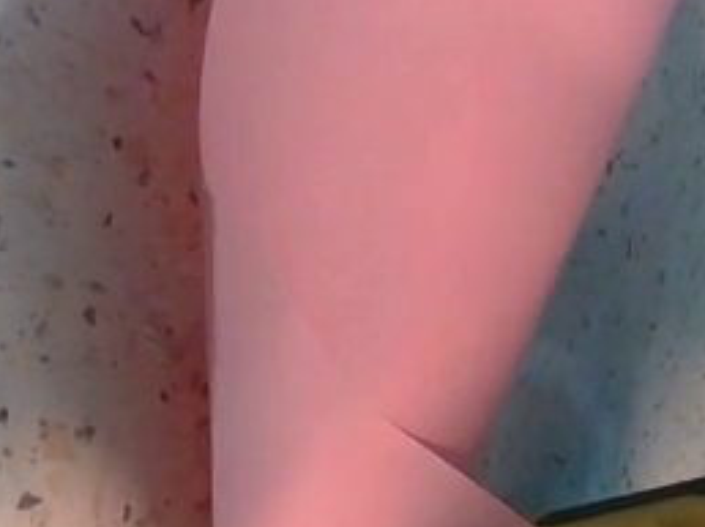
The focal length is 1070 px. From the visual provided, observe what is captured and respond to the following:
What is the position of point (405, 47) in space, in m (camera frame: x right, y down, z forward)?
(0.006, -0.026, 0.133)

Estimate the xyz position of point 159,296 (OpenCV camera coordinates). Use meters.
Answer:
(-0.020, 0.003, 0.108)

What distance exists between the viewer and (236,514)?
0.12 m

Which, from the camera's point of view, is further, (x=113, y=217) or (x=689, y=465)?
(x=689, y=465)

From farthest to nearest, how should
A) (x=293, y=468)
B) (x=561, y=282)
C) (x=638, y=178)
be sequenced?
(x=638, y=178), (x=561, y=282), (x=293, y=468)

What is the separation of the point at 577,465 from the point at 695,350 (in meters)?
0.07

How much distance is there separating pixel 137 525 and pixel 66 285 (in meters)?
0.03

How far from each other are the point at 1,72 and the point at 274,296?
0.140 feet

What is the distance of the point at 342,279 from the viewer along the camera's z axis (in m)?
0.13

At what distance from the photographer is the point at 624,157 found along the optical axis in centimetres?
20.1

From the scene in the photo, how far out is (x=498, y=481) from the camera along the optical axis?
18.0cm

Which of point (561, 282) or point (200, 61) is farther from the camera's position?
point (561, 282)

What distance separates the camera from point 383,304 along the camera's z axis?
0.14 meters

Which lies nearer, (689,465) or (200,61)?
(200,61)

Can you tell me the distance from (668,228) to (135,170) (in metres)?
0.15

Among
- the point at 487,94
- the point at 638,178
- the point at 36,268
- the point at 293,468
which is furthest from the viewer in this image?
the point at 638,178

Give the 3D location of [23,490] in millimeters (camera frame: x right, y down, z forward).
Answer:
(-31, 21, 96)

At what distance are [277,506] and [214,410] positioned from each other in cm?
1.7

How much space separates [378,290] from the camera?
5.34 inches

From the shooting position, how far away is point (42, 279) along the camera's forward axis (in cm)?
9.5

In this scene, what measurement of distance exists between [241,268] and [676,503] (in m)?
0.09

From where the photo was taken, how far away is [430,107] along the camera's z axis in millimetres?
138

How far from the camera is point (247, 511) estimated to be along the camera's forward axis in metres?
0.12
